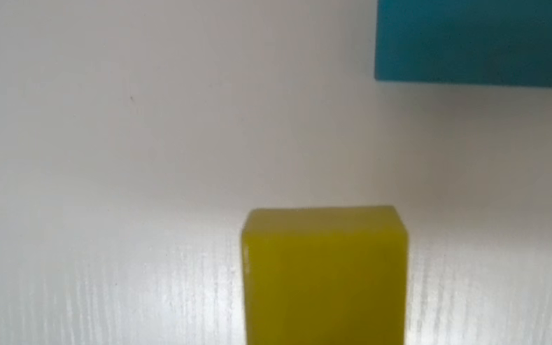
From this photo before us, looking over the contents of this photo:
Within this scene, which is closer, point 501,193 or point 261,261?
point 261,261

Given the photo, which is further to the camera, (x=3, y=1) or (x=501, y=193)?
(x=3, y=1)

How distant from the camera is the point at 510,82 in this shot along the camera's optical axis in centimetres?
13.5

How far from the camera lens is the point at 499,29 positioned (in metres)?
0.134

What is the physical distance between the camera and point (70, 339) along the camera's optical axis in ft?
0.623

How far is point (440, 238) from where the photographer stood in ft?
0.519

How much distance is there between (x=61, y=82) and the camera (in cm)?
17.6

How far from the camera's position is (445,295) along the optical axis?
0.527 ft

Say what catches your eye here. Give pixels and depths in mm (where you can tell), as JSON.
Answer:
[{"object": "teal block", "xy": [482, 29], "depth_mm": 135}, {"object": "yellow bar", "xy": [325, 323]}]

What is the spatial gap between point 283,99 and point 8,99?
10.1 centimetres

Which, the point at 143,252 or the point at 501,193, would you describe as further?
the point at 143,252

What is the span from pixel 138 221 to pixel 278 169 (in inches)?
2.20

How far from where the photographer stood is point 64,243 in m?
0.185

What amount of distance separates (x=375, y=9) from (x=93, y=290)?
0.141m

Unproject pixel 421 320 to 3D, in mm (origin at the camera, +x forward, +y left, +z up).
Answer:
(163, -53, -49)

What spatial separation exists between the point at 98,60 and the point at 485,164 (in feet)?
0.452

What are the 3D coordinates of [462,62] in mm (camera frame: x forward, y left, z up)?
(137, -56, 30)

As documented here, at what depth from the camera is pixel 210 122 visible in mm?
167
